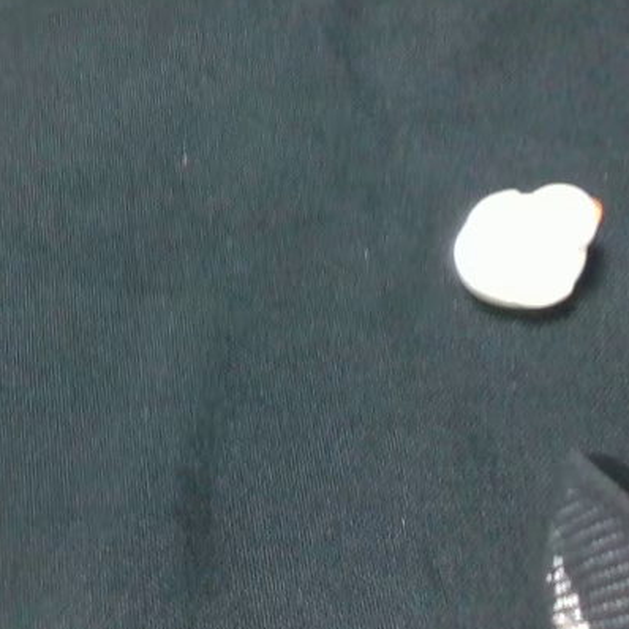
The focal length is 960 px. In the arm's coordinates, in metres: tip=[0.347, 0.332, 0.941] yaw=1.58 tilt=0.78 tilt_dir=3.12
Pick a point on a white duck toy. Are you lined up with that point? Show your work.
White duck toy: at (520, 247)
Spot straight below the gripper: (223, 614)
Gap right in the image ≈ 0.106 m
Gap up in the image ≈ 0.122 m
Image right, in the arm's axes = (cos(yaw), sin(yaw)) = (cos(1.58), sin(1.58)) = (-0.009, 1.000)
Image up, in the arm's axes = (-sin(yaw), cos(yaw)) = (-1.000, -0.009)
Move = gap right · image right + gap up · image up = 0.106 · (-0.009, 1.000) + 0.122 · (-1.000, -0.009) = (-0.123, 0.105) m
New position = tip + move = (0.347, 0.332) + (-0.123, 0.105) = (0.224, 0.437) m
Length of the move = √((-0.123)² + 0.105²) = 0.162 m
Lined up (within 0.02 m)? 0.162 ≥ 0.02, so no
